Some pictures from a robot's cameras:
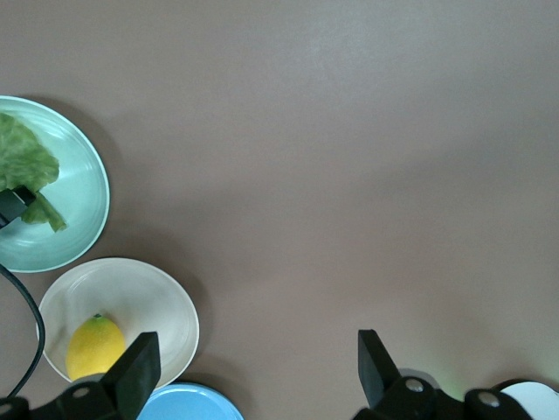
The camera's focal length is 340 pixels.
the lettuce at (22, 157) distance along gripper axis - 22.8 cm
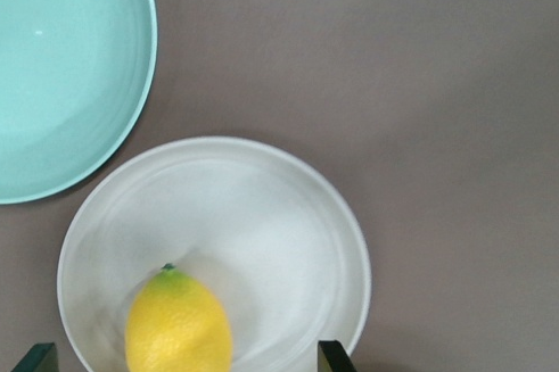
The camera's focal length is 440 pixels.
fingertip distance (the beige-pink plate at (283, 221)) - 13.6 cm
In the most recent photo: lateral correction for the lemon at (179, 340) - 1.0 cm to the left
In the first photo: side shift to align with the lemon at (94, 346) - 20.4 cm to the left
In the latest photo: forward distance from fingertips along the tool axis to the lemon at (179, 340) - 7.6 cm
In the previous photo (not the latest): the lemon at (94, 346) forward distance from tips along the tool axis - 21.3 cm
